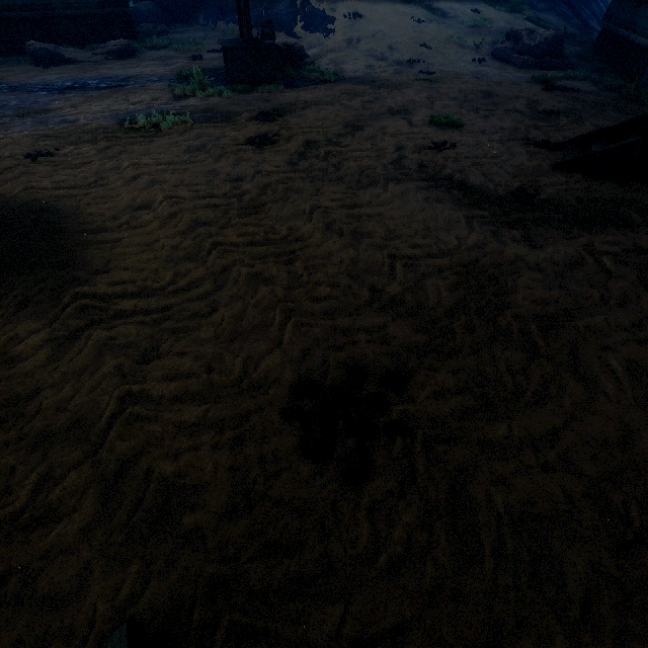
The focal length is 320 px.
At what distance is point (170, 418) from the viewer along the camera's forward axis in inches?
87.2

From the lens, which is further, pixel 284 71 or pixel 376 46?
pixel 376 46

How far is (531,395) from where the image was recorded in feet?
7.13

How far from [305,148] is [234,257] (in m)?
3.26

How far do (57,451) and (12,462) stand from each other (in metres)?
0.23

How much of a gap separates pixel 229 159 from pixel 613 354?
5.50m

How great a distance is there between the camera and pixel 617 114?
24.8ft

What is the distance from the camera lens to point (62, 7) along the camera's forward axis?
39.3 feet

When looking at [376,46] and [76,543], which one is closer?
[76,543]

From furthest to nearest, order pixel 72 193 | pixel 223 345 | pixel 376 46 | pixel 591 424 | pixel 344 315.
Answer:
pixel 376 46
pixel 72 193
pixel 344 315
pixel 223 345
pixel 591 424

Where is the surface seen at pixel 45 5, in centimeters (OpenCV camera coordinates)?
(-1003, -1145, 1165)

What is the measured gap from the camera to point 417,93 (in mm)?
8516

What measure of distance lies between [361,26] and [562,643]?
748 inches

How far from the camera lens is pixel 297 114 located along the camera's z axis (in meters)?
6.94

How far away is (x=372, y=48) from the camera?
12766 mm

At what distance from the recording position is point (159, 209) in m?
4.12

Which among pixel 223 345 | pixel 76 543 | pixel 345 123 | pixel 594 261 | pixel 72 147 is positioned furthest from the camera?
pixel 345 123

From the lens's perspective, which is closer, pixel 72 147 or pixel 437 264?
pixel 437 264

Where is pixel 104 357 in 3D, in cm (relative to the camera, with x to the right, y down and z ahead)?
(-175, 27, 258)

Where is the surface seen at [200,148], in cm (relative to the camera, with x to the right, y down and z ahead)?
(-214, -306, 564)

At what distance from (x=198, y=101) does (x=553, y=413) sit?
912 centimetres

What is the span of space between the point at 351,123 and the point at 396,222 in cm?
385

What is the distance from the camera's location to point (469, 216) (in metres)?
4.20
